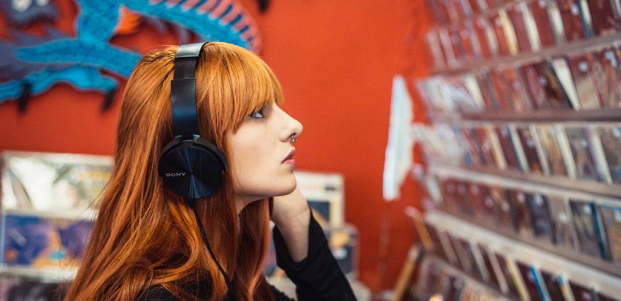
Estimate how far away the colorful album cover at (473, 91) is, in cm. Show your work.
Opposite edges: (466, 73), (483, 110)
True size ≈ 16.3 cm
Size in pixels = √((483 - 466)² + (110 - 73)²) = 41 px
Focal length ≈ 530 px
Distance = focal length × true size / size in pixels = 530 × 16.3 / 41 = 210.7 cm
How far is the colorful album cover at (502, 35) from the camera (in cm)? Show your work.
Opposite edges: (496, 10), (509, 55)
True size ≈ 17.3 cm
Size in pixels = √((509 - 496)² + (55 - 10)²) = 47 px
Distance = focal length × true size / size in pixels = 530 × 17.3 / 47 = 195.1 cm
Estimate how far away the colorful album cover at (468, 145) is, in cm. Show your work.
Opposite edges: (456, 124), (469, 165)
True size ≈ 18.5 cm
Size in pixels = √((469 - 456)² + (165 - 124)²) = 43 px
Distance = focal length × true size / size in pixels = 530 × 18.5 / 43 = 228.0 cm
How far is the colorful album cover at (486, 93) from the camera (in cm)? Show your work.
Opposite edges: (482, 72), (494, 110)
True size ≈ 15.3 cm
Size in pixels = √((494 - 482)² + (110 - 72)²) = 40 px
Distance = focal length × true size / size in pixels = 530 × 15.3 / 40 = 202.7 cm
